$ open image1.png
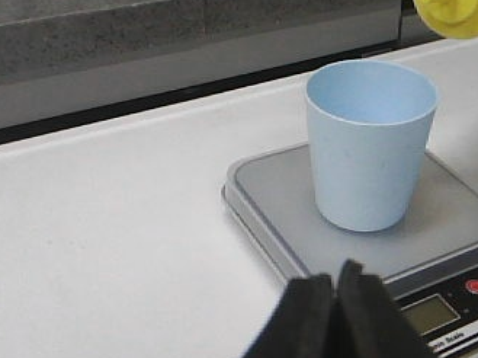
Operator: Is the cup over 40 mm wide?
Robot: Yes.
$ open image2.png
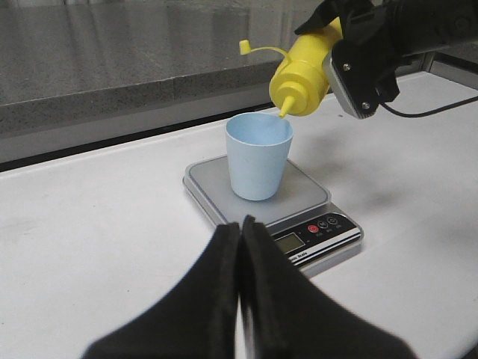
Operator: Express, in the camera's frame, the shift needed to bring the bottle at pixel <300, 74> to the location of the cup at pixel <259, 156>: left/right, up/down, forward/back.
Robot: Left by 43 mm, then down by 83 mm, then back by 3 mm.
